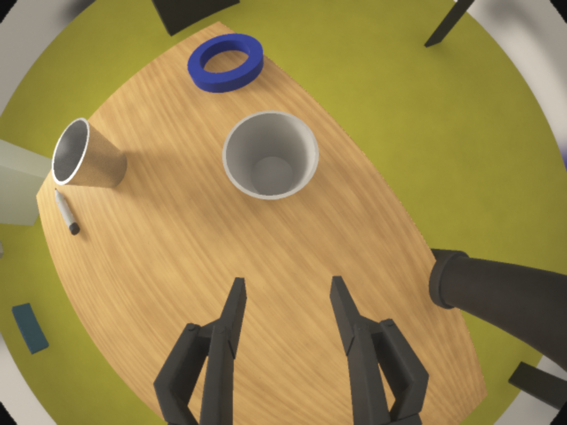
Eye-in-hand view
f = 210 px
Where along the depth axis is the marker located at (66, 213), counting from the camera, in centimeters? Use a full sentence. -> The marker located at (66, 213) is at a depth of 22.0 centimetres.
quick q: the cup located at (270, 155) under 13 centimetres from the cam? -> Nope
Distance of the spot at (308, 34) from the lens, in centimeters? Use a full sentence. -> The spot at (308, 34) lies at roughly 99.9 centimetres from the camera.
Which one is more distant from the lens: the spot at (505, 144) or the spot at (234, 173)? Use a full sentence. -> Of the spot at (505, 144) and the spot at (234, 173), the one farther from the camera is the spot at (505, 144).
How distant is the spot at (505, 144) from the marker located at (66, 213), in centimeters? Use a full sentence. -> The direct distance between the marker located at (66, 213) and the spot at (505, 144) works out to 242.2 centimetres.
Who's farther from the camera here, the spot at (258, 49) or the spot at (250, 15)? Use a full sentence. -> Comparing the spot at (258, 49) with the spot at (250, 15), the object at greater depth is the spot at (250, 15).
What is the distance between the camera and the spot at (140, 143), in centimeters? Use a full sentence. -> From the viewpoint of this photo, the spot at (140, 143) is 25.0 centimetres away.
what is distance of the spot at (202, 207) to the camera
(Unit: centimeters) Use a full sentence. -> The distance from the camera to the spot at (202, 207) comes out to 24.5 centimetres.
